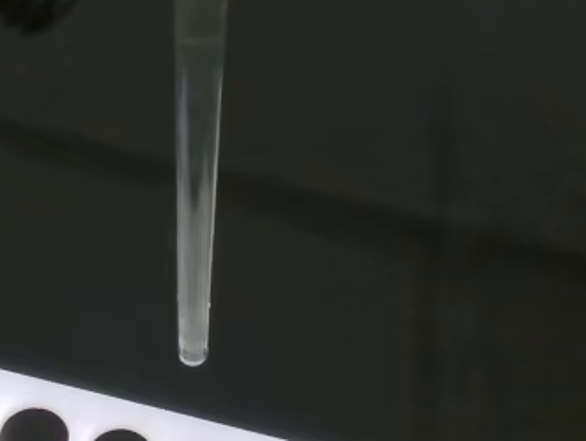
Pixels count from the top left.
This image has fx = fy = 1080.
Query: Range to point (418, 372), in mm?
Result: It's 500 mm away.
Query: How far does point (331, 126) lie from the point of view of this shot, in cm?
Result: 60.5 cm, roughly.
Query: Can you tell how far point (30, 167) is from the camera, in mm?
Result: Roughly 537 mm.
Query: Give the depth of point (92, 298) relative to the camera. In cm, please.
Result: Roughly 48.9 cm from the viewpoint.
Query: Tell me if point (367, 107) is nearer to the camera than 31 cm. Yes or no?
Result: no
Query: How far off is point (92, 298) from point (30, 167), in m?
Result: roughly 0.089 m
